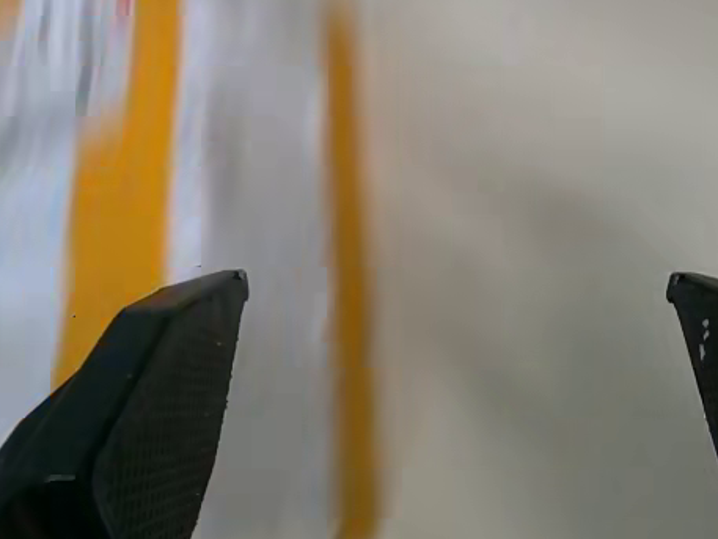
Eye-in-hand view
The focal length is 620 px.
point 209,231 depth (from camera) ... 0.199 metres
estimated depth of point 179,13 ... 0.229 metres
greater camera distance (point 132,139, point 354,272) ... Point 354,272
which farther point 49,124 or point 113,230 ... Point 49,124
